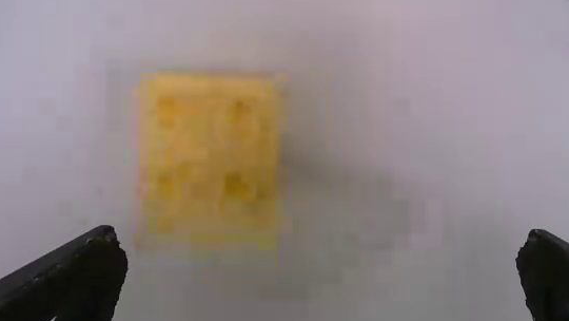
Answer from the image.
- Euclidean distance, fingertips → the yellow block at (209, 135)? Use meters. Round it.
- around 0.04 meters
